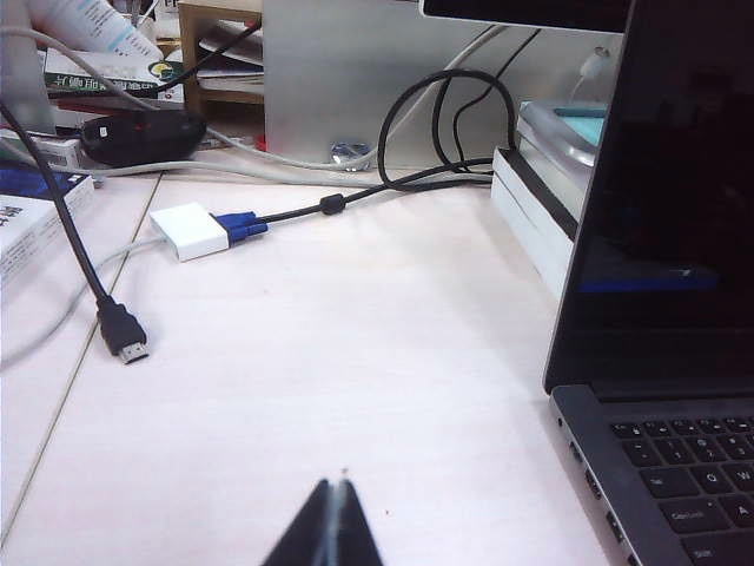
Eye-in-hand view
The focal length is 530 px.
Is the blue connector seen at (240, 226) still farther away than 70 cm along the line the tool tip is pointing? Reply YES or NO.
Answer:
NO
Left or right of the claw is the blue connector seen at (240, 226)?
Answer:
left
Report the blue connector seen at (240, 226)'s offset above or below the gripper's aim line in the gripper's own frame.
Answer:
8.3 cm down
